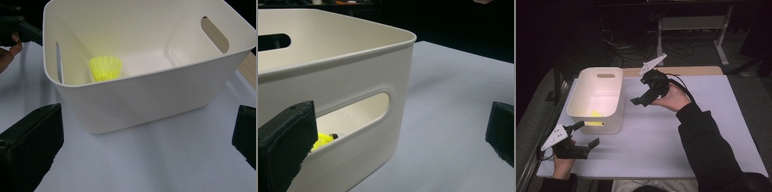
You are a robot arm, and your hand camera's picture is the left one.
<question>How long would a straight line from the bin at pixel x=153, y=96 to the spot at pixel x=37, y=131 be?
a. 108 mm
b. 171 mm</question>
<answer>b.</answer>
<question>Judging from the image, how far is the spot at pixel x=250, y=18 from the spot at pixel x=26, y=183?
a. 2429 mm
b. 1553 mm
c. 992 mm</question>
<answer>b.</answer>
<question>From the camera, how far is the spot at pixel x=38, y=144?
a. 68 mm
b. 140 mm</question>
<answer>a.</answer>
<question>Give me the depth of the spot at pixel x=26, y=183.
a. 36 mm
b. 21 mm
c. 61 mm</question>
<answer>c.</answer>
